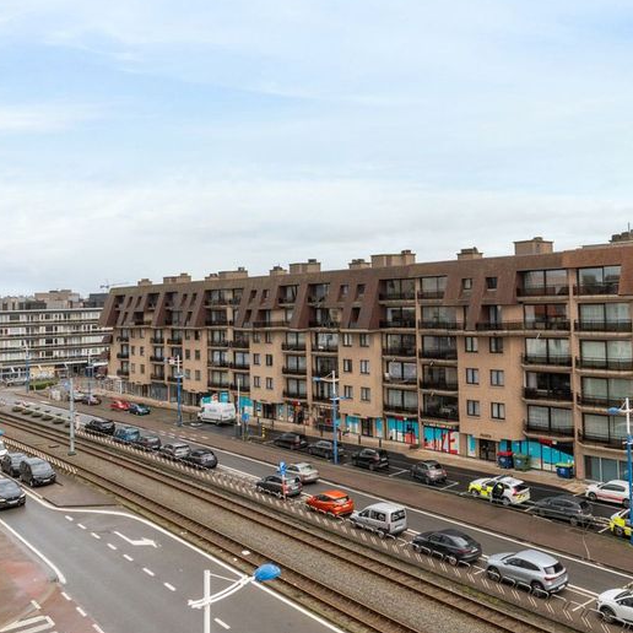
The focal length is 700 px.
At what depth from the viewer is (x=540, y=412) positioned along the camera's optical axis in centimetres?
5318

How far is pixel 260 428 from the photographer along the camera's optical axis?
253 ft

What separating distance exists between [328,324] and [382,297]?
8458 millimetres

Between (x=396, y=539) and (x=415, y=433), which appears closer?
(x=396, y=539)

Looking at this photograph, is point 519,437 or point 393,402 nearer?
point 519,437

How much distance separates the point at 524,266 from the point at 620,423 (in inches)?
565

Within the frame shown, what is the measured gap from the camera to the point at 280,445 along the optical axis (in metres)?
68.3

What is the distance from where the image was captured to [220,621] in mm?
28954

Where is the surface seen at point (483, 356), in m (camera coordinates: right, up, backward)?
(13.90, -3.31, -57.26)

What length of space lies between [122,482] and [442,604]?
32.6m

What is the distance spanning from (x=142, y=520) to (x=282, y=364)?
36951 mm

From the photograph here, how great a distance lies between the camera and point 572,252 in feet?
167

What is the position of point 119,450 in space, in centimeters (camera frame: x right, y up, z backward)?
(-1891, -1318, -6984)

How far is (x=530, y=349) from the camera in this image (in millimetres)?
53811

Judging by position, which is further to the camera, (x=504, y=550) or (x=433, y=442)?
(x=433, y=442)

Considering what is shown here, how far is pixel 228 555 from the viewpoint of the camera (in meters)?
37.3

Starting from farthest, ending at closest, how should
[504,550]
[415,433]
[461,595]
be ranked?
[415,433], [504,550], [461,595]

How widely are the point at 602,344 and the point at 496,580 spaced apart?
2332 cm

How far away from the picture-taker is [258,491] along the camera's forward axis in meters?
52.4

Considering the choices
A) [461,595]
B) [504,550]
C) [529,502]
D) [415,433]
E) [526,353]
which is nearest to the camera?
[461,595]

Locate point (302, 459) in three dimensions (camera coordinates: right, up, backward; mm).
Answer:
(-1242, -12963, -63143)

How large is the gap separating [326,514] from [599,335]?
23067 millimetres

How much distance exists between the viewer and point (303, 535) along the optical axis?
40.2 m
